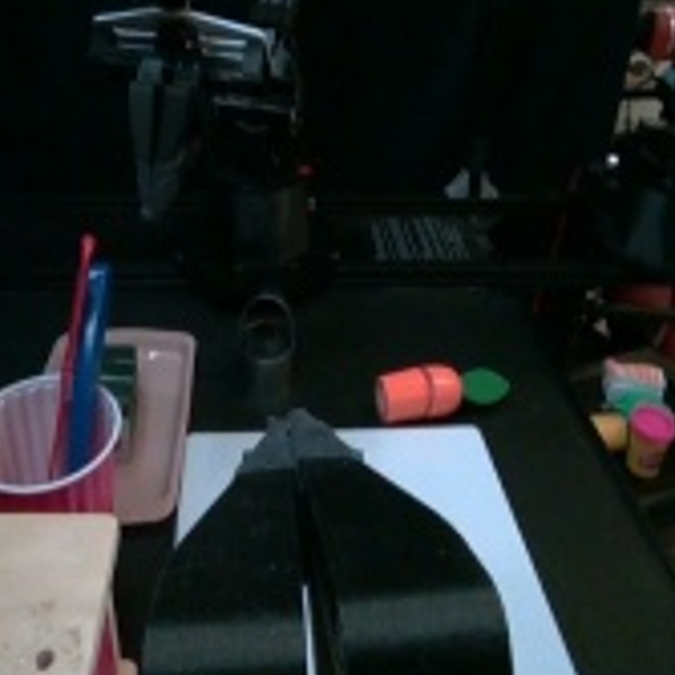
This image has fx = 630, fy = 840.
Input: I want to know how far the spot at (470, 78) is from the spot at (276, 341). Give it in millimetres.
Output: 380 millimetres
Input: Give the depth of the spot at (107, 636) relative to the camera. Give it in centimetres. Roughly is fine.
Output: 29 centimetres
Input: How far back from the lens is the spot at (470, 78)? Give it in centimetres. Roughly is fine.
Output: 77 centimetres
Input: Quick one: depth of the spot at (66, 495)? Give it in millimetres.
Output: 314 millimetres
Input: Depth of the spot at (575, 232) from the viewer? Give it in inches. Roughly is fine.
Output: 32 inches
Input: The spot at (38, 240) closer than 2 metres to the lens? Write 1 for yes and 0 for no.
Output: 1
